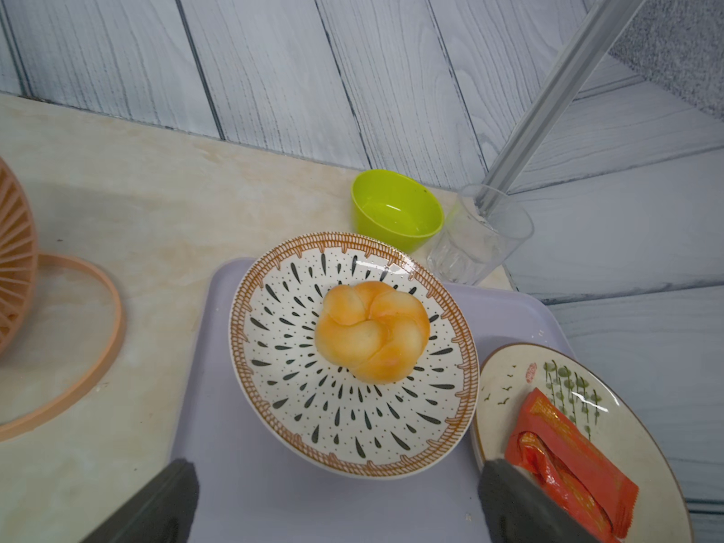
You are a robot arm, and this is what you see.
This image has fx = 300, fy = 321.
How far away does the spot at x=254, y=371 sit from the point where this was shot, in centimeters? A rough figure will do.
About 20 cm from the camera.
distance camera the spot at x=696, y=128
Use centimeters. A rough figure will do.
The depth is 32 cm.
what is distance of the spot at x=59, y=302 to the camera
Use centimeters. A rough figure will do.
That's 21 cm.
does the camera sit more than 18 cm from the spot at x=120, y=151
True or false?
true
